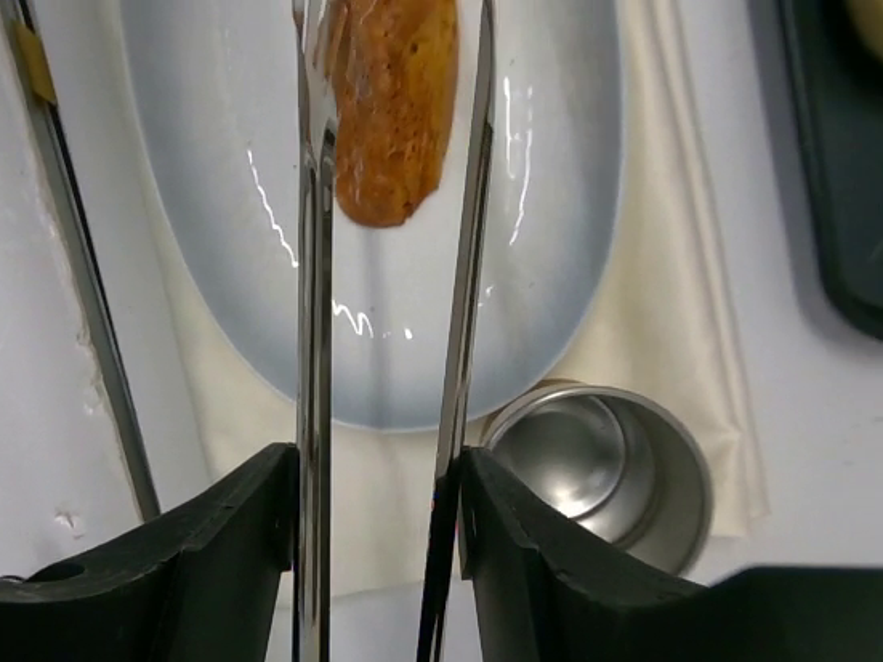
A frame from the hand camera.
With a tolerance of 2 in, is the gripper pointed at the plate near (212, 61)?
no
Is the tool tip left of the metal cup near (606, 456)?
yes
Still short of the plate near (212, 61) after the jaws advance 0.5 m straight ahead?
no
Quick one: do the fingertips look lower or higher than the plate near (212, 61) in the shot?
lower
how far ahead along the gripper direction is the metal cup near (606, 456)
about 2.8 in
